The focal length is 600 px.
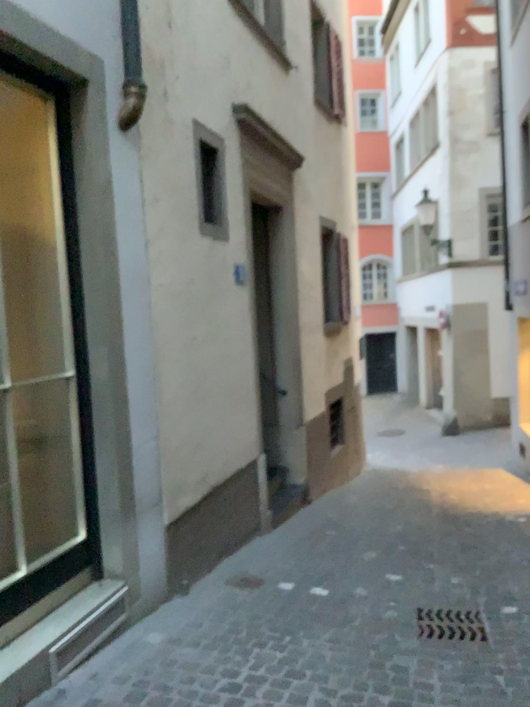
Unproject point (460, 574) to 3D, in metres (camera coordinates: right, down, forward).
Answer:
(1.35, 1.57, 4.09)

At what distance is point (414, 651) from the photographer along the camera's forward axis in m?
2.97

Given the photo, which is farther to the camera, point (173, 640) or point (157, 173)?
point (157, 173)

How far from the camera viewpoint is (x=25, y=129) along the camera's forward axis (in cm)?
352

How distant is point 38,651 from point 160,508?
1.02 metres

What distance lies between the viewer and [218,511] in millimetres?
4262

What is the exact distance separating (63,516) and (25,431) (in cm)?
84

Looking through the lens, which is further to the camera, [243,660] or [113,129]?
[113,129]

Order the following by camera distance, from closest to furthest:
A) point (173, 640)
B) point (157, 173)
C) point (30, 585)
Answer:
point (30, 585) → point (173, 640) → point (157, 173)

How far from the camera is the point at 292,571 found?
159 inches

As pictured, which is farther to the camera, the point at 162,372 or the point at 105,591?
the point at 162,372

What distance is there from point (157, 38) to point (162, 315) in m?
1.59

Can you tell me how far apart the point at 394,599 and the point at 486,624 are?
54 centimetres

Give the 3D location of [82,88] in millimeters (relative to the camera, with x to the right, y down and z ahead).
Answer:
(-906, -1287, 2982)

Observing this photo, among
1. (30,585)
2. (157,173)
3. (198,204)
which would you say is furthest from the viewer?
(198,204)

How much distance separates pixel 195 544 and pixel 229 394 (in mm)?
1122

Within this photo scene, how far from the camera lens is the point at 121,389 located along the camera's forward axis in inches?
124

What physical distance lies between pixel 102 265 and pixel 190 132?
1.39 metres

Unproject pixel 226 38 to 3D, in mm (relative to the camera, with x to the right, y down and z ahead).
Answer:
(-294, -2404, 4668)

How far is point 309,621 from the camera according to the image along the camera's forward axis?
3.28 metres

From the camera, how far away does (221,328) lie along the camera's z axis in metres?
4.36

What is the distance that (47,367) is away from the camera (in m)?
3.65

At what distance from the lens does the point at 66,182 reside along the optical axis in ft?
9.78
